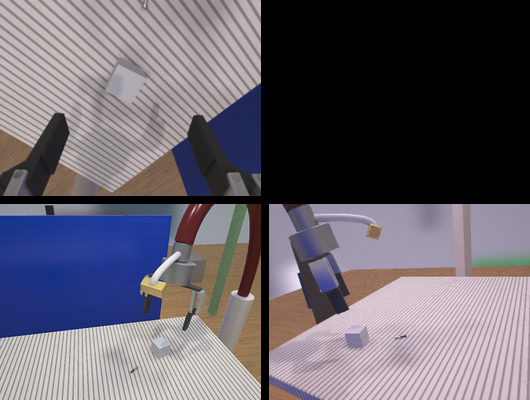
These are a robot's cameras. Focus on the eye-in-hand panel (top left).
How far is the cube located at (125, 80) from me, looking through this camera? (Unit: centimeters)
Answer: Approximately 19.8 centimeters.
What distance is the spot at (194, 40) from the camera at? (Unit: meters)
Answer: Looks like 0.216 meters.
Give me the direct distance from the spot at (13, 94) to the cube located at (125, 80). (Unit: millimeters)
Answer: About 169 millimeters apart.
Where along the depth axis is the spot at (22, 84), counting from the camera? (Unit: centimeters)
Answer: I'd say 23.5 centimeters.
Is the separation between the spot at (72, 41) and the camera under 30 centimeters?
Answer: yes
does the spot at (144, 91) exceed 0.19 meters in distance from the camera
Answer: yes
